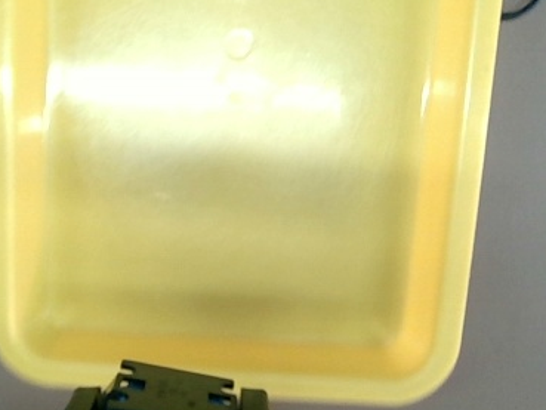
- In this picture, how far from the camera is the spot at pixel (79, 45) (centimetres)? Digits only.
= 31.3
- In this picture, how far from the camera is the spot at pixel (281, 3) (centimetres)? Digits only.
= 32.0
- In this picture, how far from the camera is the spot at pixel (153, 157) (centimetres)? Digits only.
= 32.5
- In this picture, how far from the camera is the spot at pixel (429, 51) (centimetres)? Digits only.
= 33.1
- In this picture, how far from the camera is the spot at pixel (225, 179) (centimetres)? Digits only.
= 33.0
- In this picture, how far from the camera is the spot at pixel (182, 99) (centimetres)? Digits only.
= 32.2
